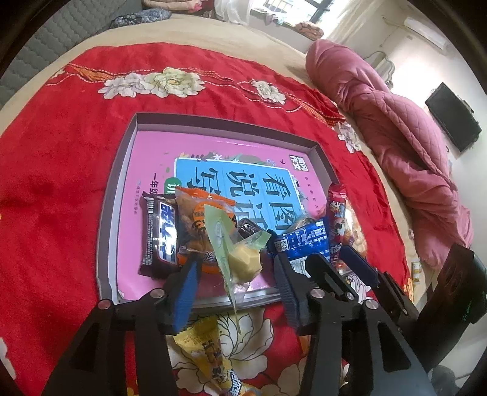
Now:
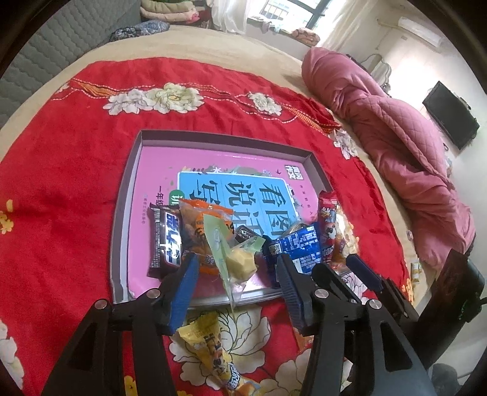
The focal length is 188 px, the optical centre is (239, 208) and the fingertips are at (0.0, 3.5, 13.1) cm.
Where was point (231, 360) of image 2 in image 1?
[231, 367]
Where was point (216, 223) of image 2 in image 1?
[218, 215]
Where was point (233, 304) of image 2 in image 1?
[236, 306]
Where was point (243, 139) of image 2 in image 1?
[245, 125]
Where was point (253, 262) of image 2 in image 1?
[258, 260]
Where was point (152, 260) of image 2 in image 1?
[144, 256]
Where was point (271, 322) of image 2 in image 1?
[275, 325]
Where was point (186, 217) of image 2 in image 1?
[183, 208]
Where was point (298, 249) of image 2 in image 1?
[306, 246]
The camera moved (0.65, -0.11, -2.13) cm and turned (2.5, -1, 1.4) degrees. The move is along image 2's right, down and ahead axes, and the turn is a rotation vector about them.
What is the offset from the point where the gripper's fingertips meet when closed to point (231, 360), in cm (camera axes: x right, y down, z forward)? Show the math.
Same point in image 1: (231, 367)
Lens distortion: too large to triangulate
Depth ≈ 13.8 cm
Right of the camera ≈ -0.8 cm
Down from the camera ≈ 14.7 cm
From the fingertips = (right, down, depth) - fingertips = (-0.8, 14.7, 13.8) - (0.0, 3.5, 13.1) = (-0.8, 11.2, 0.7) cm
Between the fingers? no
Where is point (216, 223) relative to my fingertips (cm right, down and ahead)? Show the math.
Same point in image 1: (218, 215)
Lens distortion: small
Without the rotation = (218, 215) rotated by (-2.5, 1, -1.4) degrees = (222, 224)
Parallax in x = 222 - 216 = 6 px, too small to triangulate
Depth ≈ 13.9 cm
Right of the camera = (x - centre x) × depth / focal length = (216 - 239) × 13.9 / 188 = -1.7 cm
Down from the camera = (y - centre y) × depth / focal length = (223 - 208) × 13.9 / 188 = 1.1 cm
From the fingertips = (right, down, depth) - fingertips = (-1.7, 1.1, 13.9) - (0.0, 3.5, 13.1) = (-1.7, -2.4, 0.8) cm
Between the fingers? no
